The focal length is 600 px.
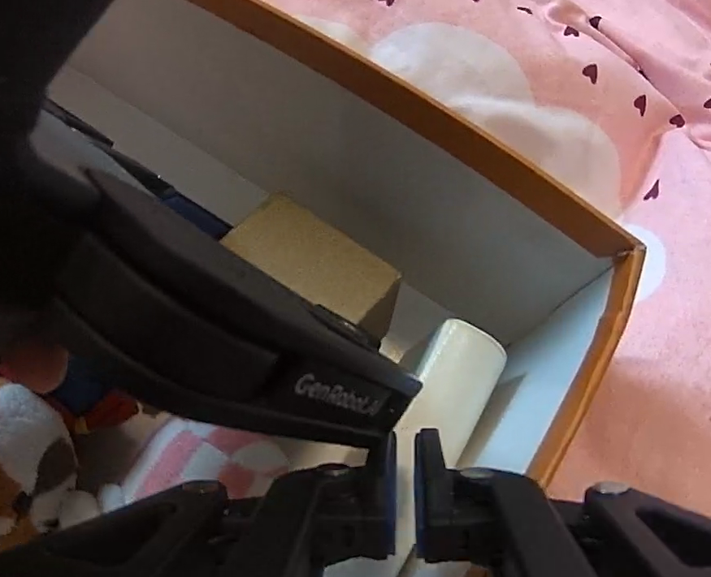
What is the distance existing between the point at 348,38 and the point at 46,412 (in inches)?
8.92

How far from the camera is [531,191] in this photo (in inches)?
6.89

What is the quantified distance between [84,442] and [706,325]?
0.797 ft

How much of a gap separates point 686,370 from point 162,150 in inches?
9.66

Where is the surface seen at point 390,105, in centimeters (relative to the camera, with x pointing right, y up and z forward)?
(1.0, 5.6, 18.1)

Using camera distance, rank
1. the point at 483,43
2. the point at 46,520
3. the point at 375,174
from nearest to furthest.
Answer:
the point at 46,520 < the point at 375,174 < the point at 483,43

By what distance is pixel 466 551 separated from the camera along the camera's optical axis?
8.9 cm

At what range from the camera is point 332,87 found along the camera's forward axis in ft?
0.616

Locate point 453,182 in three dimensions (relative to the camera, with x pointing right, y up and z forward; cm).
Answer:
(3.1, 3.4, 19.2)

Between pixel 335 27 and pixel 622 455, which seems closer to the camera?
pixel 622 455

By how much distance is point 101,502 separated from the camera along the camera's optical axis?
0.570ft

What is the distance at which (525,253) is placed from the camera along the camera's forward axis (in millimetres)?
198

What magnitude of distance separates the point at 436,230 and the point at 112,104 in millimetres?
174

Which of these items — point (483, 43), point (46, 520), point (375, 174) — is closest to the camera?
point (46, 520)

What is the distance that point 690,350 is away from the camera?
0.216 m

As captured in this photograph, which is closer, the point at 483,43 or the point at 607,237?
the point at 607,237

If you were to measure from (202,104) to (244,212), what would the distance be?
0.168 ft

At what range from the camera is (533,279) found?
20.5cm

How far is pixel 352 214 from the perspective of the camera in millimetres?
238

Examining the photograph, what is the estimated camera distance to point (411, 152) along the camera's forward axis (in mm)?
192

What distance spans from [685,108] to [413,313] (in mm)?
236

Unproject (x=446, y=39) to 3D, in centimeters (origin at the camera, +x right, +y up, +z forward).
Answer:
(4.5, 12.9, 29.4)

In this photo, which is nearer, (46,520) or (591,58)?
(46,520)
